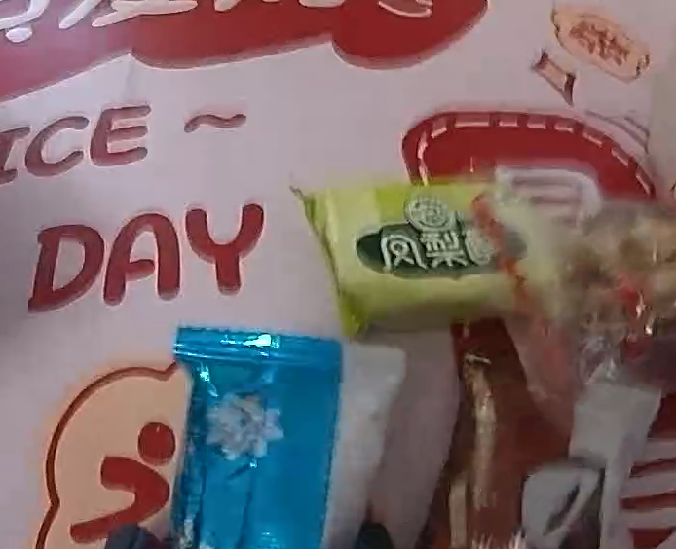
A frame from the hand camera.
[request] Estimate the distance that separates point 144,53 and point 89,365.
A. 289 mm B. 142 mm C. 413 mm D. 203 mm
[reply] B.
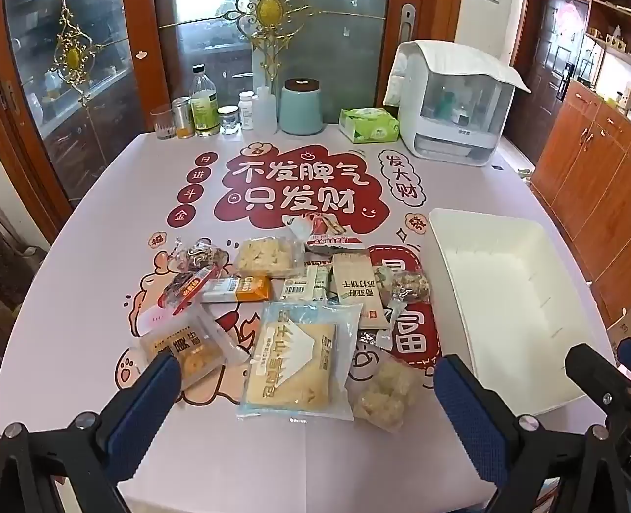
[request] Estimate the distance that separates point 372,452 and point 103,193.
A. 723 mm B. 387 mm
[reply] A.
